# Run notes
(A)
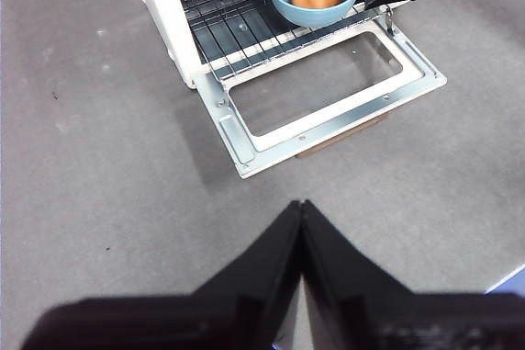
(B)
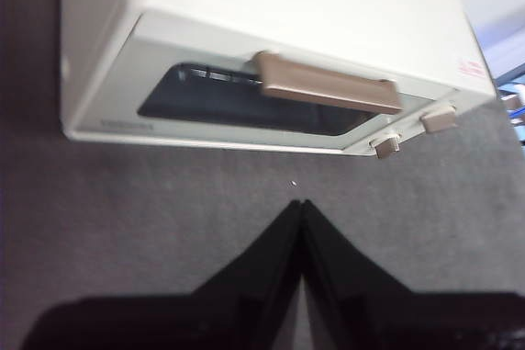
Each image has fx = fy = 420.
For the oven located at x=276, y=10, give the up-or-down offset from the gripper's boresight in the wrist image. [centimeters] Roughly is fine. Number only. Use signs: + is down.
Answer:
-5
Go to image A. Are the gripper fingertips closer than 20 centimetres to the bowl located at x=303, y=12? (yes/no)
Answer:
No
